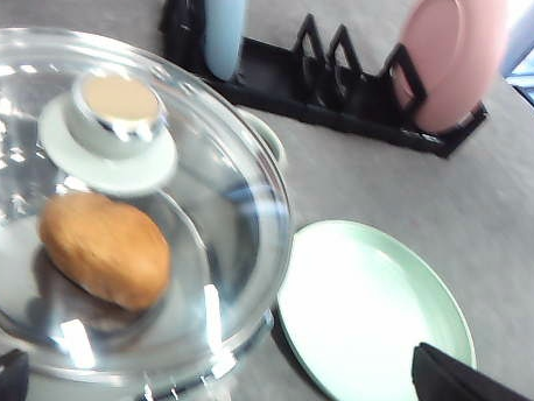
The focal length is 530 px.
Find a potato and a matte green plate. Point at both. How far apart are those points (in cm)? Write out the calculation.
Potato: pixel (103, 241), depth ≈ 32.1 cm
Matte green plate: pixel (362, 300), depth ≈ 51.8 cm
Difference in the image plane ≈ 21.5 cm
Depth difference = 51.8 - 32.1 = 19.7 cm
Total distance = √(difference in the image plane² + depth difference²) = √(21.5² + 19.7²) = 29.2 cm
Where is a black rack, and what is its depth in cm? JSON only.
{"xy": [304, 84], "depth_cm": 66.8}
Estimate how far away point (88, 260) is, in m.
0.320
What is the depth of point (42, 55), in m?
0.342
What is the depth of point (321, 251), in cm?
53.5
